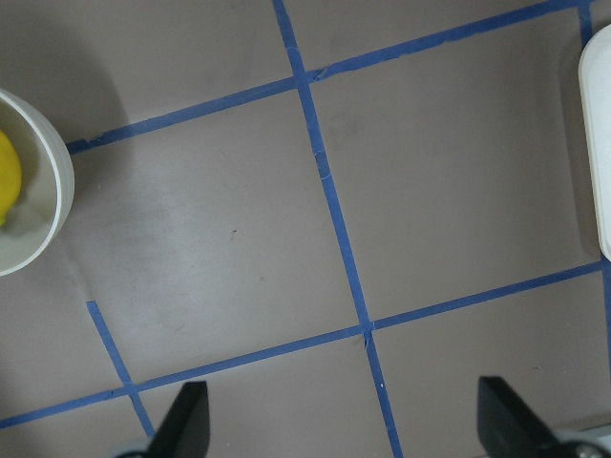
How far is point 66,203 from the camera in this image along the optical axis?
0.34 metres

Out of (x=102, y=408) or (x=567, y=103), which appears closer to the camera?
(x=567, y=103)

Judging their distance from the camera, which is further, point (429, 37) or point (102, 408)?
point (102, 408)

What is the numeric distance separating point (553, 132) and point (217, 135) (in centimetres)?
29.1

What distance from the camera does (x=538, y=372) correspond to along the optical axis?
454mm

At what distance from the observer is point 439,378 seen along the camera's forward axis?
45.4 cm

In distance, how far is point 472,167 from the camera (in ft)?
1.29

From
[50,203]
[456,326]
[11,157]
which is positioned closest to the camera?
[11,157]

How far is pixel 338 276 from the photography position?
41.9 centimetres

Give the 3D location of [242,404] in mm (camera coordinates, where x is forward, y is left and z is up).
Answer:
(458, 66, -181)

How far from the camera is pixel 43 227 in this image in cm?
39.7

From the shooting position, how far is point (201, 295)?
1.384 ft

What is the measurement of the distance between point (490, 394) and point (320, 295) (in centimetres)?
29.4

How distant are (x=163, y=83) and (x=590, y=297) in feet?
1.45

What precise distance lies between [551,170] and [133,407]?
1.528 ft

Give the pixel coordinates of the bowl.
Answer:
(43, 229)

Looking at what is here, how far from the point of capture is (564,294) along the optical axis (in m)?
0.43

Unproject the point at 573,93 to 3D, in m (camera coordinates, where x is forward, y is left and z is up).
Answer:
(0.376, -0.226, 0.116)
